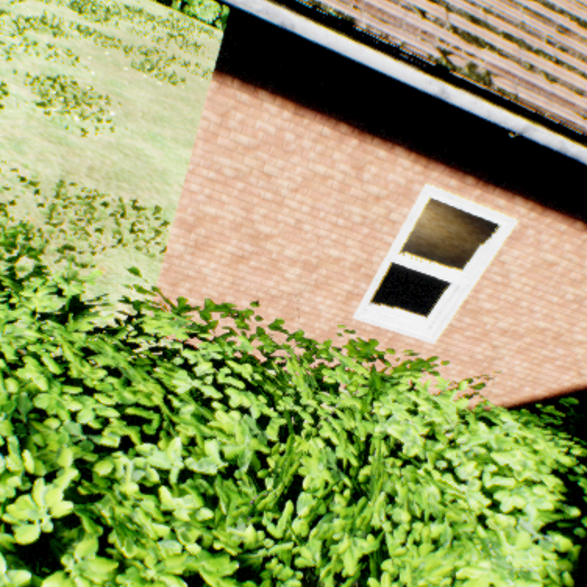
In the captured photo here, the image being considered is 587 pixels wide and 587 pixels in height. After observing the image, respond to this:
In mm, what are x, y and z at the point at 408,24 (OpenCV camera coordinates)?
(878, -2035, 4023)

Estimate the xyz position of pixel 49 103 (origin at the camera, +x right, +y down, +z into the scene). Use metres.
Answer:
(-4.77, -3.65, 10.14)

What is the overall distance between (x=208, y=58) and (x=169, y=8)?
1075 centimetres

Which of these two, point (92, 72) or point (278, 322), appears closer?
point (278, 322)

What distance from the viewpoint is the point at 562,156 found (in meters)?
4.27

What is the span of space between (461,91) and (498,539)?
3529 mm

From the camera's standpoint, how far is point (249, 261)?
201 inches

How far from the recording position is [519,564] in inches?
70.6

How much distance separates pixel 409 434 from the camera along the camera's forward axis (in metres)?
2.32

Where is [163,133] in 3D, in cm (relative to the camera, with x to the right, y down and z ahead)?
(-285, -344, 1129)

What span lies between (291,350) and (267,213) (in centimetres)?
253

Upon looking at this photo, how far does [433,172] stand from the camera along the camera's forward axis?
4696 mm

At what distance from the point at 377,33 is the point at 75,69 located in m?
11.2

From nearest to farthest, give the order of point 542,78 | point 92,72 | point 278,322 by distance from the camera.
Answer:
point 278,322 < point 542,78 < point 92,72

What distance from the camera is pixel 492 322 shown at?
18.3 ft

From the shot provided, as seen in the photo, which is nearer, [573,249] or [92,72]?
[573,249]

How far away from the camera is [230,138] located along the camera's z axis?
14.7ft

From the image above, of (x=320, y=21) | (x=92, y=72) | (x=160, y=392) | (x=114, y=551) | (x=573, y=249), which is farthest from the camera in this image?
(x=92, y=72)

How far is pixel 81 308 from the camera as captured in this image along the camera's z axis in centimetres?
250

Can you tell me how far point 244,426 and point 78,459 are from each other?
0.63m

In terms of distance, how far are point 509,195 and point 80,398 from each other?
172 inches

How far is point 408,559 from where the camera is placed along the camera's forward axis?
167 centimetres
